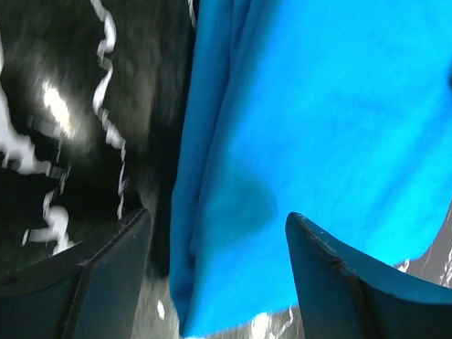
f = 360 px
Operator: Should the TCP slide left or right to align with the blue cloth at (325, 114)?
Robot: right
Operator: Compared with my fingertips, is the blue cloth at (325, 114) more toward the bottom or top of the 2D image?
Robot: top
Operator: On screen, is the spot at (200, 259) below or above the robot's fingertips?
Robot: below
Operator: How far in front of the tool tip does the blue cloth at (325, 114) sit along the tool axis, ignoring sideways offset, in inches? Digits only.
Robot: 1.5
